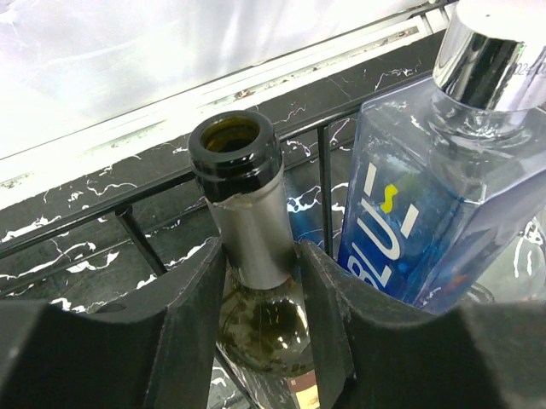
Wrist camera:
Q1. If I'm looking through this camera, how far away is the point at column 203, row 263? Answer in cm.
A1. 11.1

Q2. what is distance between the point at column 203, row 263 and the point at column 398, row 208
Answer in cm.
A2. 7.9

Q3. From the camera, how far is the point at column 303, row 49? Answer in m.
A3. 0.386

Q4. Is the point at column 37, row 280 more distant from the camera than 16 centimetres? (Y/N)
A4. Y

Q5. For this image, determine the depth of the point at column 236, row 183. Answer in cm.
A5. 10.0

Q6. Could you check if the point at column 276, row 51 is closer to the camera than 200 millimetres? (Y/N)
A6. N

